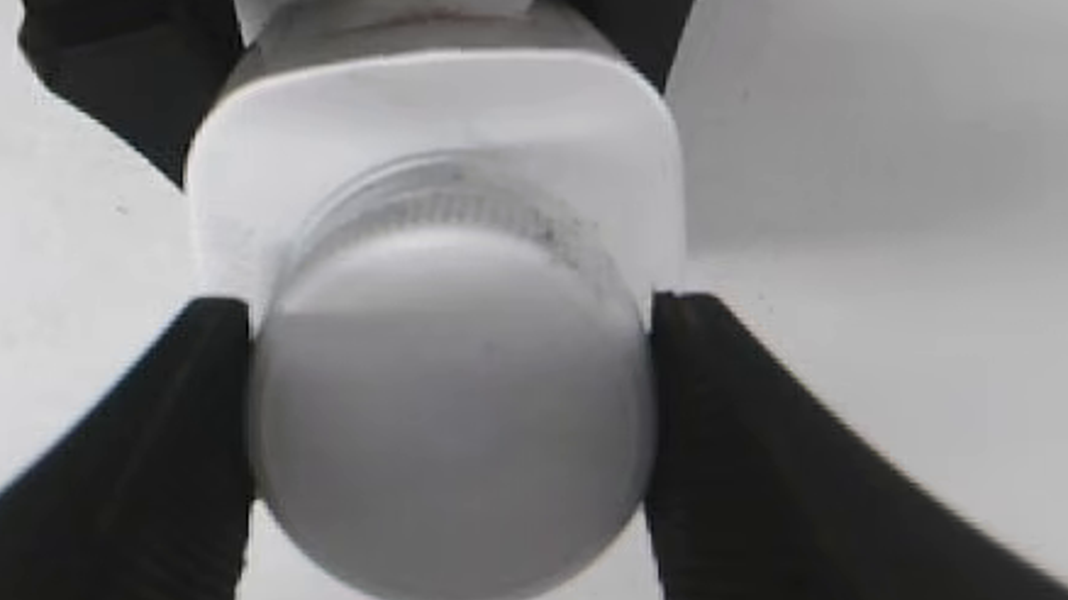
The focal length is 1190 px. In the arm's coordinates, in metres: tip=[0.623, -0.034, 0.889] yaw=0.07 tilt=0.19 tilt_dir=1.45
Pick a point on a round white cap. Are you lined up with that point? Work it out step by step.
Round white cap: pixel (449, 415)
Where the gripper would land: (454, 388)
Offset right in the image ≈ -0.001 m
Offset up in the image ≈ 0.004 m
Image right, in the arm's axes = (cos(yaw), sin(yaw)) = (cos(0.07), sin(0.07)) = (0.998, 0.070)
Image up, in the arm's axes = (-sin(yaw), cos(yaw)) = (-0.070, 0.998)
Move = offset right * image right + offset up * image up = -0.001 * (0.998, 0.070) + 0.004 * (-0.070, 0.998) = (-0.001, 0.004) m
Goal = tip + move = (0.623, -0.034) + (-0.001, 0.004) = (0.622, -0.030) m
Length of the move = sqrt((-0.001)^2 + 0.004^2) = 0.004 m
Lined up (within 0.02 m)? 0.004 < 0.02, so yes
